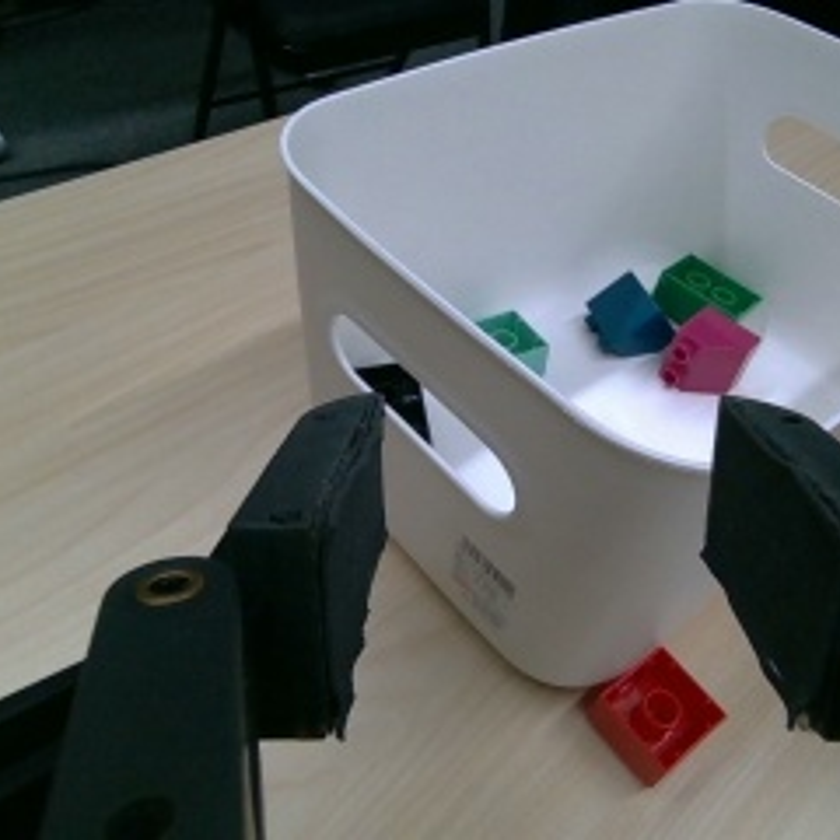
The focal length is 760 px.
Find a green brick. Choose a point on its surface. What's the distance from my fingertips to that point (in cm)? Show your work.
Where the fingertips would meet: at (551, 470), depth ≈ 11.4 cm
Green brick: at (694, 288), depth ≈ 40.1 cm
Forward = object depth - fingertip depth = 40.1 - 11.4 = 28.7 cm
Right of the fingertips ≈ 10.0 cm
Down from the fingertips ≈ -7.7 cm
Total distance = √(forward² + right² + down²) = √(28.7² + 10.0² + (-7.7)²) = 31.4 cm
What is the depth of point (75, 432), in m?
0.325
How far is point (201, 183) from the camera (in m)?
0.455
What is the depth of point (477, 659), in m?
0.280
